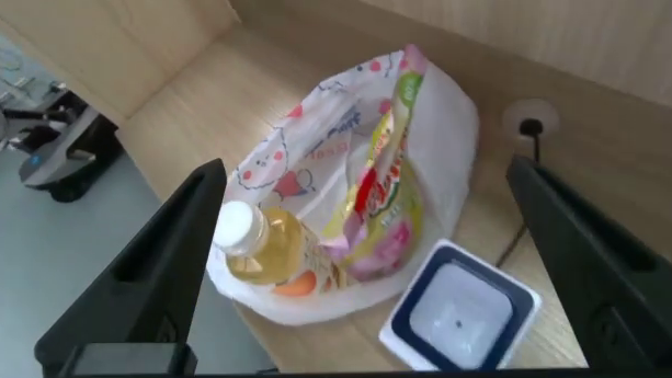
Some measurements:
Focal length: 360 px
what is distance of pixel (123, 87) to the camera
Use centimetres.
64.4 cm
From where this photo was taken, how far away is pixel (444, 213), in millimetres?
373 mm
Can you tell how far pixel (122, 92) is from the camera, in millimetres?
647 mm
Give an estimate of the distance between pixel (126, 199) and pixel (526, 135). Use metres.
1.731 m
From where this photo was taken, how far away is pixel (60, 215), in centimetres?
173.8 cm
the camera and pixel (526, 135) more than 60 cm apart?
nope
